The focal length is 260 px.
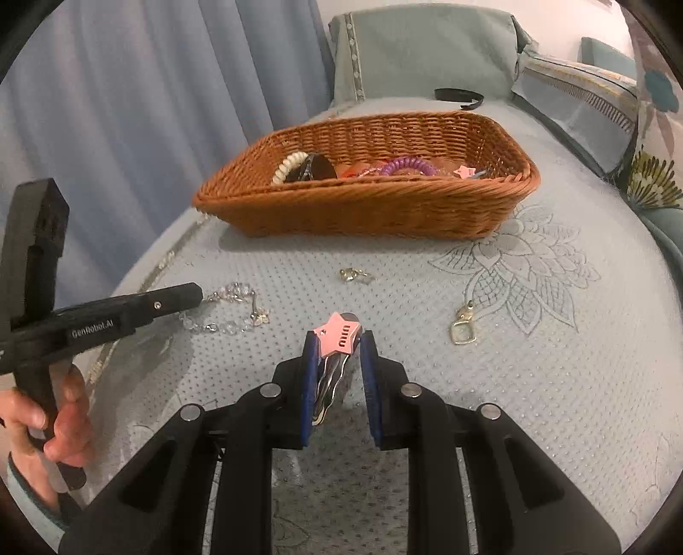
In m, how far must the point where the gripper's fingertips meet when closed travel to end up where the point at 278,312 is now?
0.067

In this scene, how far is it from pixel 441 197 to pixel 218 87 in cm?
64.3

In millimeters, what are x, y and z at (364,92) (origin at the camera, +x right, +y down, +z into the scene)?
(95, -753, 883)

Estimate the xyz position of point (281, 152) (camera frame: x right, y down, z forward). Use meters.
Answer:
(-0.081, -0.168, 0.320)

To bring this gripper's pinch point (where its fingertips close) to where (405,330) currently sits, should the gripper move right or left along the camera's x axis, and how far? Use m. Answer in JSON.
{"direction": "right", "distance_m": 0.036}

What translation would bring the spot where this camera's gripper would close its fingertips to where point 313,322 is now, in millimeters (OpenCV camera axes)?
(-19, -7, 37)

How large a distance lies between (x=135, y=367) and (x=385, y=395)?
220mm

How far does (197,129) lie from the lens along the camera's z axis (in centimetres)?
50.1

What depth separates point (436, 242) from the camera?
19.4cm

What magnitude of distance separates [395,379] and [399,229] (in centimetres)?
13.2

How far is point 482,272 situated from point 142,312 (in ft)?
0.727

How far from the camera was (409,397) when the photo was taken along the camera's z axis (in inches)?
2.94

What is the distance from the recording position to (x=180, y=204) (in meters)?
0.487

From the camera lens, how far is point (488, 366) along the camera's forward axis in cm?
12.0

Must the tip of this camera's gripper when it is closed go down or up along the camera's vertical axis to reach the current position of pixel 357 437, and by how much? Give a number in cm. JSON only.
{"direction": "down", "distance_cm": 4.3}

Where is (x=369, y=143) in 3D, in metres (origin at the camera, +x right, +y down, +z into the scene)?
(0.033, -0.161, 0.288)

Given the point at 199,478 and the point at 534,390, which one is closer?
the point at 199,478

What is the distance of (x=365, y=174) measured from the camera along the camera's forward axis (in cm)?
23.1

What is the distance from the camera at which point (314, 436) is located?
0.116 meters

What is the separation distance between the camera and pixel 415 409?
71 mm

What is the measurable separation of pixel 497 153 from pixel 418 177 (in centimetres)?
11.0

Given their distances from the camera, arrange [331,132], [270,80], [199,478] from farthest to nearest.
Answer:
[270,80] → [331,132] → [199,478]

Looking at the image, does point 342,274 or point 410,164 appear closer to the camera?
point 342,274

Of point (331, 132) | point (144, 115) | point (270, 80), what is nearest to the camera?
point (331, 132)

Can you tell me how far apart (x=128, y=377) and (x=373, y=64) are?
1.188 meters

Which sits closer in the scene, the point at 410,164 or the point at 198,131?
the point at 410,164

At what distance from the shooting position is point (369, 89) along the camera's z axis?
86.9cm
